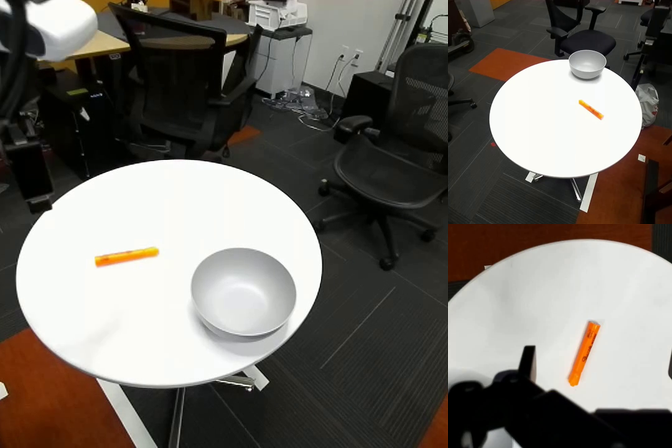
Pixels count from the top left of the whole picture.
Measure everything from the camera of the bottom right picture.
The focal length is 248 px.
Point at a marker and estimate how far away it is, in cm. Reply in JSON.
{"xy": [583, 354], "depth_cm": 40.1}
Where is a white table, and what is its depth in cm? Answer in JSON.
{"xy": [624, 289], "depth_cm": 41.3}
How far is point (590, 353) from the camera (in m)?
0.439
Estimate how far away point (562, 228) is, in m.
1.065
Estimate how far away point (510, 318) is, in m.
0.395
